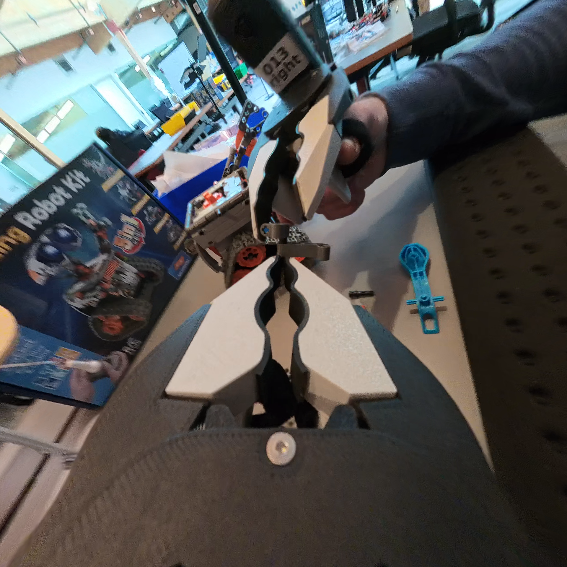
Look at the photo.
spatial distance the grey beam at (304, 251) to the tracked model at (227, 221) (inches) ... 6.2
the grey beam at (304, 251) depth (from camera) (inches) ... 5.7
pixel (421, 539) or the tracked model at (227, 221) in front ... pixel (421, 539)
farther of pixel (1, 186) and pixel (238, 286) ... pixel (1, 186)
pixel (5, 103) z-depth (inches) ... 167.2
